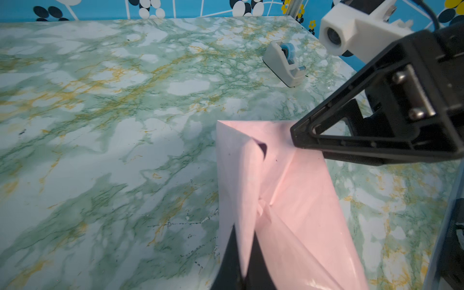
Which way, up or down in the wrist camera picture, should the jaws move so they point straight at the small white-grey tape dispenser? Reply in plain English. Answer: Needs to go up.
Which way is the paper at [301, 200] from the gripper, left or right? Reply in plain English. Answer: Right, no doubt.
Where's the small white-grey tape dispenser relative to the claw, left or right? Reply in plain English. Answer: I'm going with right.
